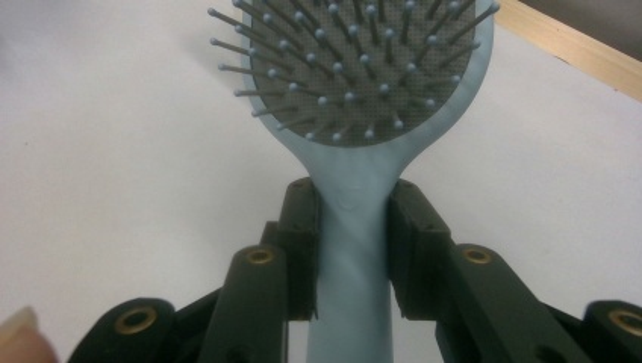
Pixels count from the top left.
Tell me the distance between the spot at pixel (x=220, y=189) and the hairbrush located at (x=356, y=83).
139 mm
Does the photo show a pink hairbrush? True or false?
False
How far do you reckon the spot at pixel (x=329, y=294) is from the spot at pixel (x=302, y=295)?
14 mm
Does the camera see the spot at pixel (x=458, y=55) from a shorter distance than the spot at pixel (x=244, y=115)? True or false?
True
